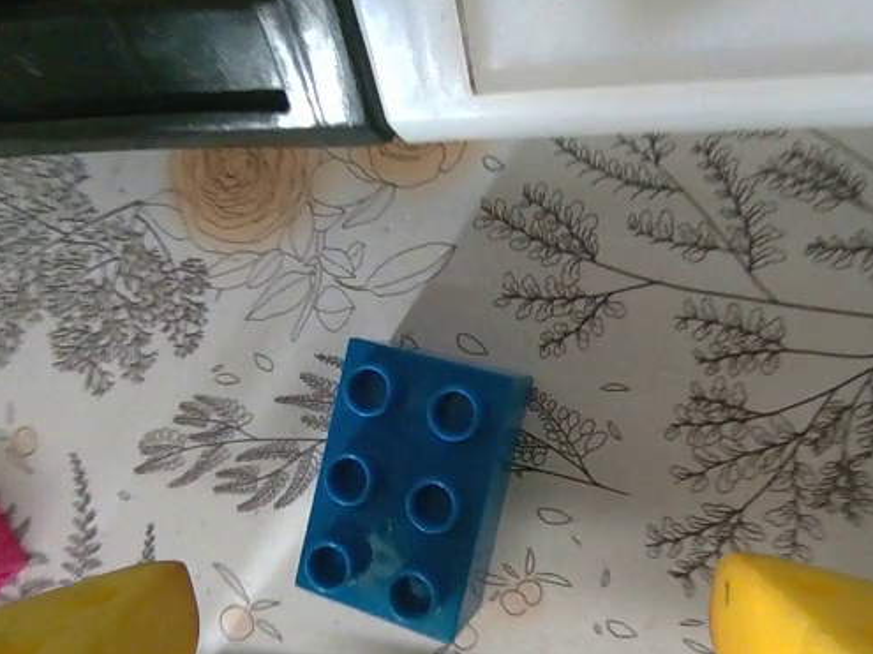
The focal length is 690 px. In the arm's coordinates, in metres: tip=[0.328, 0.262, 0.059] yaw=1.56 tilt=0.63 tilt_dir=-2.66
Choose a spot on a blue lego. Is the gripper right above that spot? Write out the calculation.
Blue lego: pixel (424, 434)
Where the gripper would land: (524, 537)
Gap right in the image ≈ -0.012 m
Gap up in the image ≈ 0.021 m
Image right, in the arm's axes = (cos(yaw), sin(yaw)) = (cos(1.56), sin(1.56)) = (0.011, 1.000)
Image up, in the arm's axes = (-sin(yaw), cos(yaw)) = (-1.000, 0.011)
Move = gap right × image right + gap up × image up = -0.012 × (0.011, 1.000) + 0.021 × (-1.000, 0.011) = (-0.021, -0.012) m
New position = tip + move = (0.328, 0.262) + (-0.021, -0.012) = (0.307, 0.250) m
Distance to move = √((-0.021)² + (-0.012)²) = 0.024 m
Lined up (within 0.02 m)? 0.024 ≥ 0.02, so no
